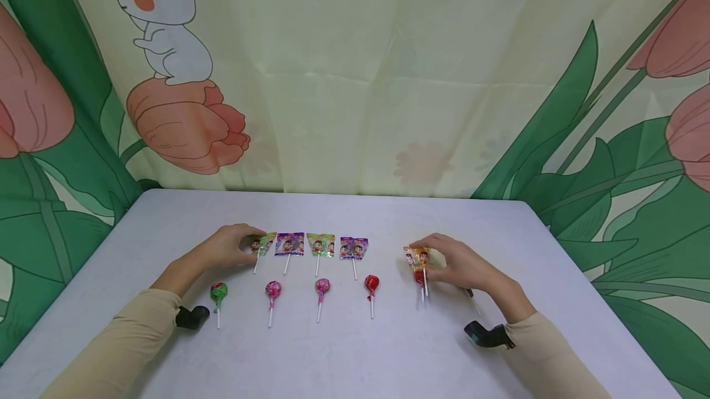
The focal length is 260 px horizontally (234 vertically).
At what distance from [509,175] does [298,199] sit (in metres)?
0.552

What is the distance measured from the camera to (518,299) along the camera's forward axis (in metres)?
0.370

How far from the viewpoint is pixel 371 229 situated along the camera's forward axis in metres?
0.601

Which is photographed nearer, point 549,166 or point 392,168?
point 392,168

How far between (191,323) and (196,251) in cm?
11.8

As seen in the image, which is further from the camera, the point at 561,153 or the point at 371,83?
the point at 561,153

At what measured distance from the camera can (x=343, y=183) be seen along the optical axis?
2.200ft

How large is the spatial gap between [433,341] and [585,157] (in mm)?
588

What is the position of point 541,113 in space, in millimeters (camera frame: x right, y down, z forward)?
(402, -203, 549)

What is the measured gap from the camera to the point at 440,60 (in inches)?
18.41

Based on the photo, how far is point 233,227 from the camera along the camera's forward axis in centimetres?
47.8

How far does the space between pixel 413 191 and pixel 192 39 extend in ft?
1.907

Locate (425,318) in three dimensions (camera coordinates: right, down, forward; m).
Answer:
(0.130, 0.232, 0.458)

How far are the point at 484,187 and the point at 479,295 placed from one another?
0.343 metres

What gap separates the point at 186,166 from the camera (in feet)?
1.935

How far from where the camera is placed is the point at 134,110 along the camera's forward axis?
0.478 m

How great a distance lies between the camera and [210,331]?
0.411 meters

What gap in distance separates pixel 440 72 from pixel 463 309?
0.487m

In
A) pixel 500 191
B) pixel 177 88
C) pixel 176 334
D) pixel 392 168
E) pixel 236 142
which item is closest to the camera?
pixel 176 334

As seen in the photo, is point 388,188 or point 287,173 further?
point 388,188

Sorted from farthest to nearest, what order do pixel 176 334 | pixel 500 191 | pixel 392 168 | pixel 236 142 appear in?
1. pixel 500 191
2. pixel 392 168
3. pixel 236 142
4. pixel 176 334

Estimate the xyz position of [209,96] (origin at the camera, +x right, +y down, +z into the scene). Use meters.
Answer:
(-0.275, -0.222, 0.502)

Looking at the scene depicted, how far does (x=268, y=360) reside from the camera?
0.393 m
